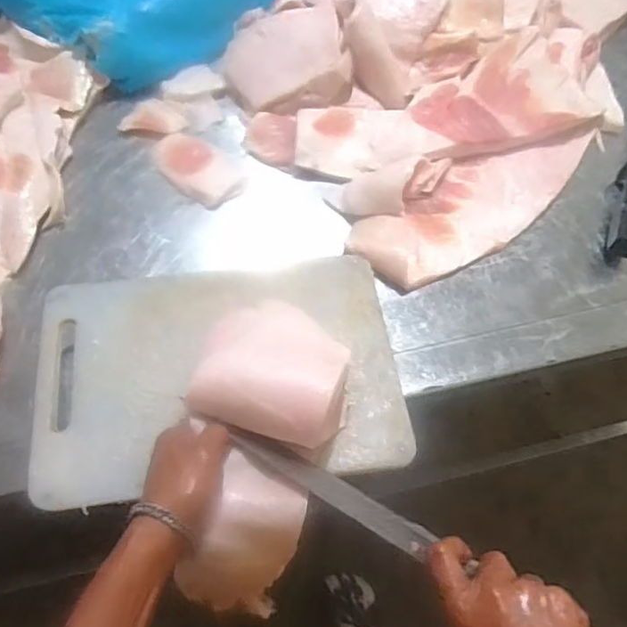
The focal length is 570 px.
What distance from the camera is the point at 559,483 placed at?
1.313 metres

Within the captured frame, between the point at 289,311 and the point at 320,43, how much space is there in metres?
0.352

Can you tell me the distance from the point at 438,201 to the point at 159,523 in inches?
17.88

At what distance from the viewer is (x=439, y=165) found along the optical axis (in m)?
0.656

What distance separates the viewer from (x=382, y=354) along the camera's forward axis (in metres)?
0.562

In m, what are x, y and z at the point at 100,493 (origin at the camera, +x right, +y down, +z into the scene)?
(-0.187, 0.158, 0.476)

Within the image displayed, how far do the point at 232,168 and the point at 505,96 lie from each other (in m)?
0.325

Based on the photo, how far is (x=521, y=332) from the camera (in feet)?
1.951

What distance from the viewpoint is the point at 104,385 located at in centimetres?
53.1

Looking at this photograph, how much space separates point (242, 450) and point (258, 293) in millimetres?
178

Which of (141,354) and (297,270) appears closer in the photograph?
(141,354)

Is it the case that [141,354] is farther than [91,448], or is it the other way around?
[141,354]

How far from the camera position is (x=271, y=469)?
1.525ft

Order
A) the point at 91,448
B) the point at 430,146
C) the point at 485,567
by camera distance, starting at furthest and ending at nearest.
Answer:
the point at 430,146 → the point at 91,448 → the point at 485,567

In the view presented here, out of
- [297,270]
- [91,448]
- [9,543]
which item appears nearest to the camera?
[91,448]

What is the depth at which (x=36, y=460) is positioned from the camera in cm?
48.4

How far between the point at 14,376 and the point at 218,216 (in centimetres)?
27.9

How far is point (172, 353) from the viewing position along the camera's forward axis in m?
0.555

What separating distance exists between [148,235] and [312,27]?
0.315 metres

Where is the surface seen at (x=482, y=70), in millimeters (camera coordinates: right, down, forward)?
(194, -280, 725)

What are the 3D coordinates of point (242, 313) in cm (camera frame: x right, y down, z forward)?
(-6.8, 0.1, 54.1)

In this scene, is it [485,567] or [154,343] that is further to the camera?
[154,343]

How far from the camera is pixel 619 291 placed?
2.094 ft
